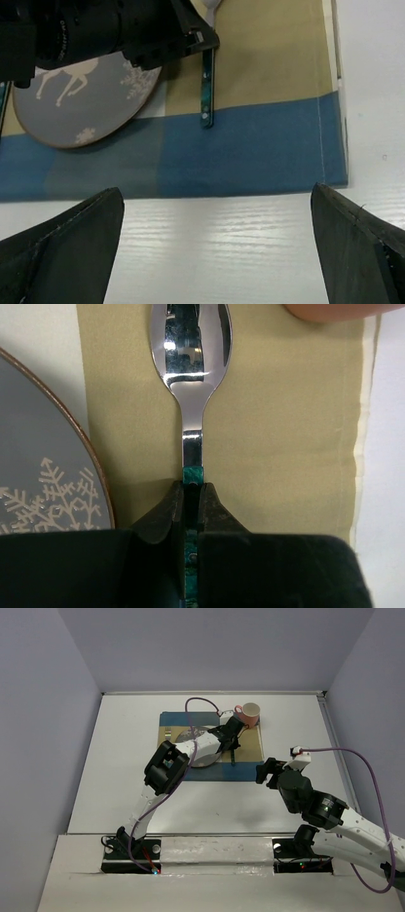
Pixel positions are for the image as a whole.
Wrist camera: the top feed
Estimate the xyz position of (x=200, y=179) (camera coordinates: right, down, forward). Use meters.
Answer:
(-0.002, 0.027, 0.379)

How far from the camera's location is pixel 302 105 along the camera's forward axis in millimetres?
364

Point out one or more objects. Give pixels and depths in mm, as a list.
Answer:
- grey plate (77, 100): 466 mm

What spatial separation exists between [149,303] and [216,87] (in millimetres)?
223

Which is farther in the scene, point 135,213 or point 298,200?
point 135,213

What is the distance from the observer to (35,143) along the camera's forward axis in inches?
18.61

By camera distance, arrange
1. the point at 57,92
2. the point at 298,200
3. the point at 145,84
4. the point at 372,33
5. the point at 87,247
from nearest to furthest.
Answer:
the point at 87,247, the point at 298,200, the point at 372,33, the point at 145,84, the point at 57,92

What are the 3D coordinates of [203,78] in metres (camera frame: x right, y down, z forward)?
(0.002, -0.078, 0.411)

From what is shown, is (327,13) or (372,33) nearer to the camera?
(372,33)

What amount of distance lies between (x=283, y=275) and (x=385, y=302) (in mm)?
260

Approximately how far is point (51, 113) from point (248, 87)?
238mm

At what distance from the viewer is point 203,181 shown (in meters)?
0.38

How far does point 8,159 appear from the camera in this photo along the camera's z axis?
482 mm

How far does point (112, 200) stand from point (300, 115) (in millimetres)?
259

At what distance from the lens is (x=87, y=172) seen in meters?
0.43

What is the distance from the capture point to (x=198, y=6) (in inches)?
17.70

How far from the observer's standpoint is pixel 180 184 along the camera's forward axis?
0.38 meters

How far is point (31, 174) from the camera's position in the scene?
0.46 meters
